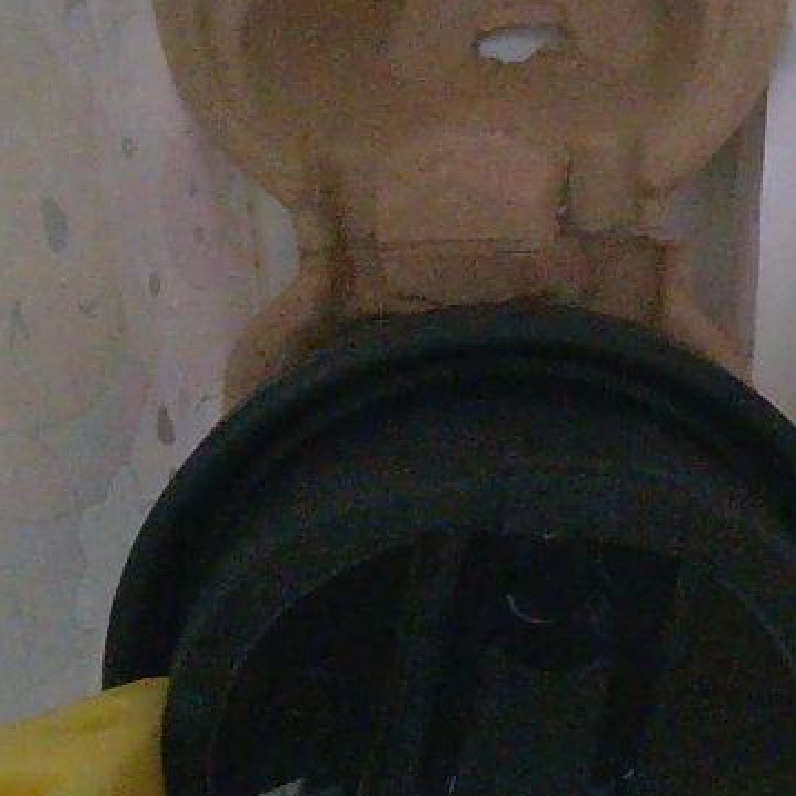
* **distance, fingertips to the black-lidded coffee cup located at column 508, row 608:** 2.2 cm
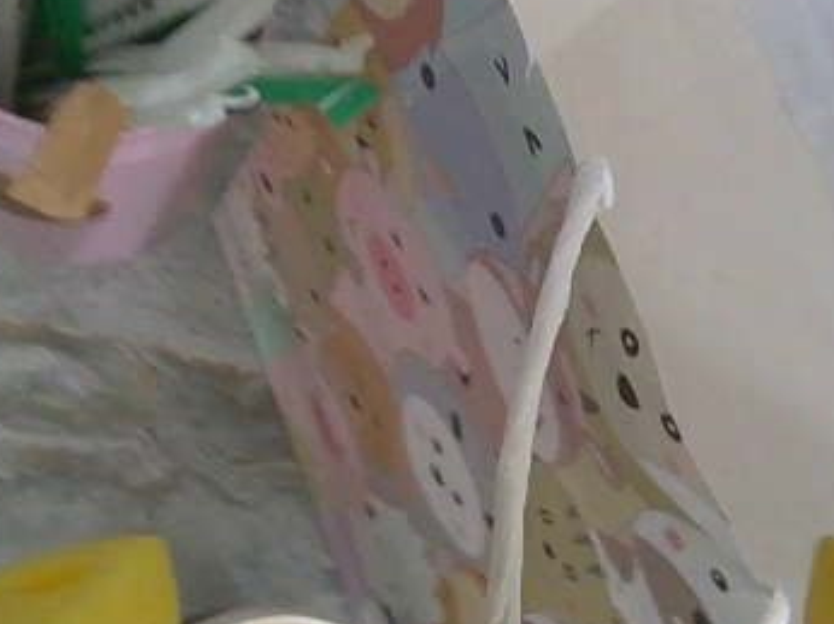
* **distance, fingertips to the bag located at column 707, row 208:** 22.5 cm
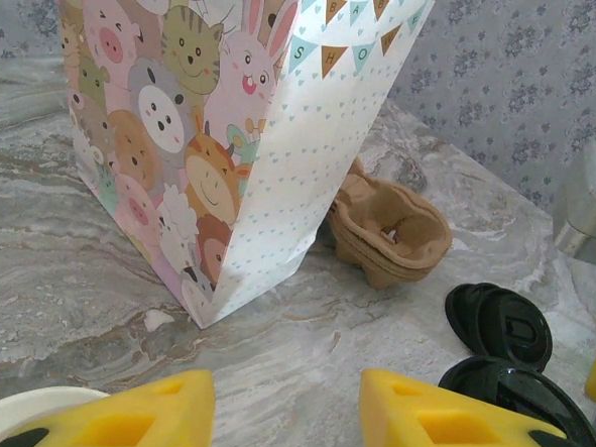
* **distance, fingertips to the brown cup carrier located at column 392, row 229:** 35.2 cm
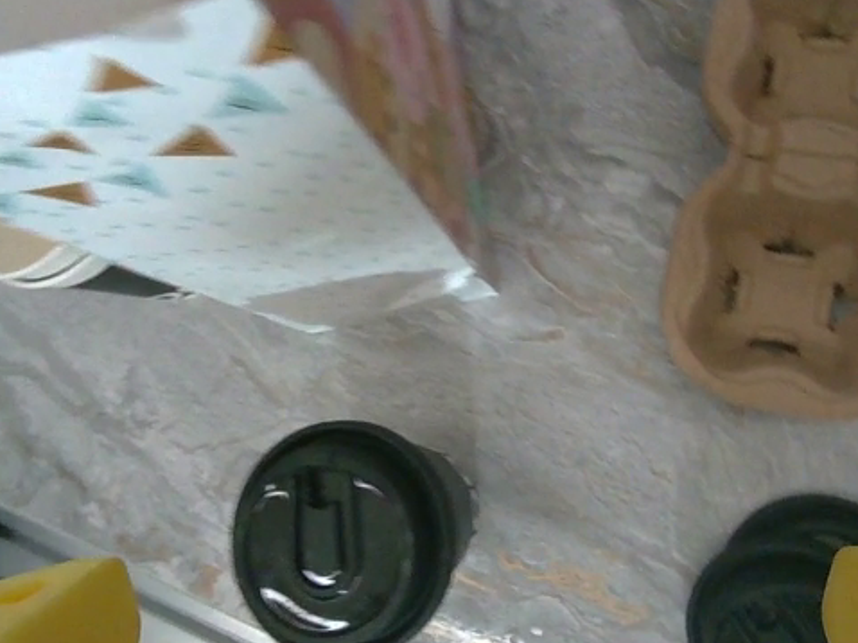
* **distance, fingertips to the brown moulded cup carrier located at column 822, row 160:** 26.2 cm
